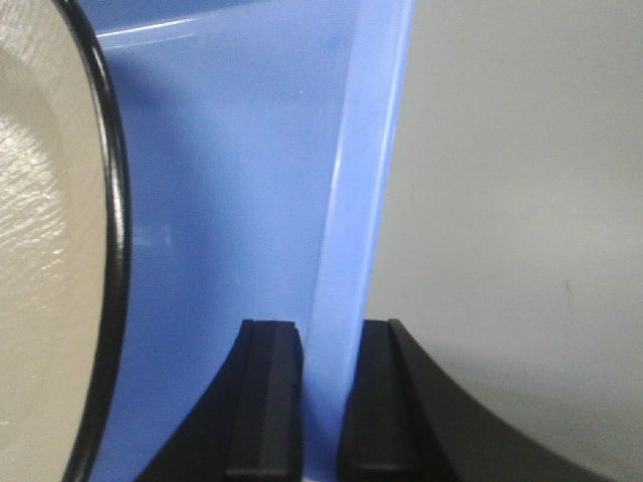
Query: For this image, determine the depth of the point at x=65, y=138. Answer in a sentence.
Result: Along the camera's viewing axis, the point at x=65, y=138 is 14.3 centimetres out.
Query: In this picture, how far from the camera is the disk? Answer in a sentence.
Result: Measured from the camera, the disk is 15.5 centimetres away.
